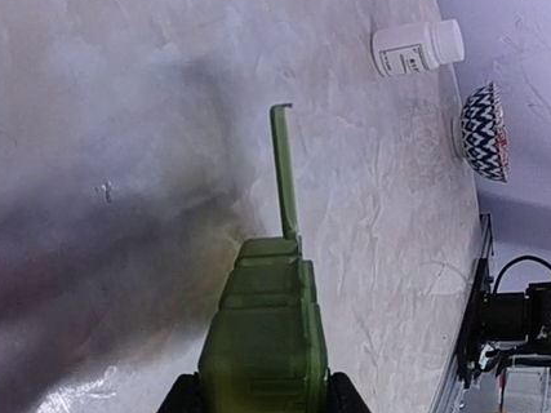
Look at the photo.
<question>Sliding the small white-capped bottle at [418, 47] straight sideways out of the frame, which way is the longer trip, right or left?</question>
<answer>left</answer>
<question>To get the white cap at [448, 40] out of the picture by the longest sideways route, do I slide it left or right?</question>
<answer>left</answer>
